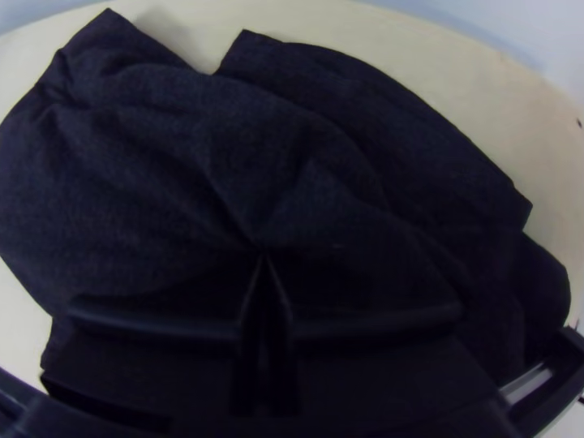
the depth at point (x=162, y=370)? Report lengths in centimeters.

3cm, roughly.

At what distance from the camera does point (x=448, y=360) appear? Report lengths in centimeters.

The camera is 4cm from point (x=448, y=360).

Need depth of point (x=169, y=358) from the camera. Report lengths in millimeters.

Looks like 37mm.

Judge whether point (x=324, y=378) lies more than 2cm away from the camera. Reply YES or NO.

YES

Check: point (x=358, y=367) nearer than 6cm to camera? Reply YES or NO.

YES

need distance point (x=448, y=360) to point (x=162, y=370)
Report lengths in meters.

Approximately 0.05m.

